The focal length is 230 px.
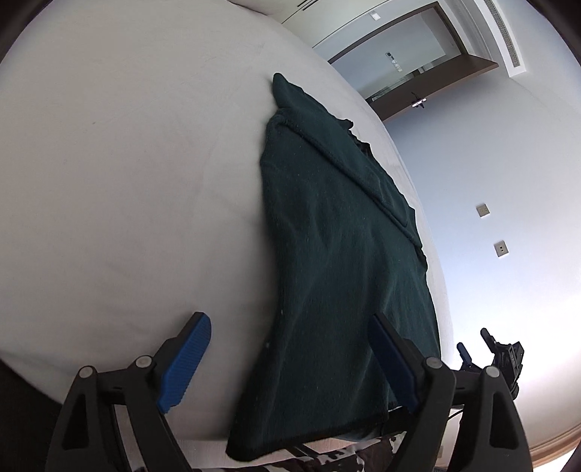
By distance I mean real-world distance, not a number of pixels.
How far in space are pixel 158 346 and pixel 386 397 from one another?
18.8 cm

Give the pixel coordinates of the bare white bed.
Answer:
(120, 161)

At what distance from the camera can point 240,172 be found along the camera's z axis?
0.542ft

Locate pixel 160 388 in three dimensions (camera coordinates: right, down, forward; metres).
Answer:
(-0.041, 0.046, 0.051)

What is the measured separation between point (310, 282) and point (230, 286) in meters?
0.060

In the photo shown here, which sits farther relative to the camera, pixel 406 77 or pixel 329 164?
pixel 406 77

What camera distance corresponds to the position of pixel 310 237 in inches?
7.03

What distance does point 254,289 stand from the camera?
132 millimetres

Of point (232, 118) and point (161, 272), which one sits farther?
point (232, 118)

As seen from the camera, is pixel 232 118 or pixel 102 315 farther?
pixel 232 118

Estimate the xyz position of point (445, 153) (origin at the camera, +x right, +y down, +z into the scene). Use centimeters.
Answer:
(123.3, -67.7, 144.7)

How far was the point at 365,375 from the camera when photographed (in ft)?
0.516

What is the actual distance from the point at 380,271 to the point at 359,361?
118 mm

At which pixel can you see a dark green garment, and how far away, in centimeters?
[338,262], 19.5 centimeters

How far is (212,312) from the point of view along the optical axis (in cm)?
10.8

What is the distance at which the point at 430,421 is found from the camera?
0.038 m

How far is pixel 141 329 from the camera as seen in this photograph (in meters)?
0.078

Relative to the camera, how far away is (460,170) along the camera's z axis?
1.312 m

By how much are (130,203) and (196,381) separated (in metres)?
0.093
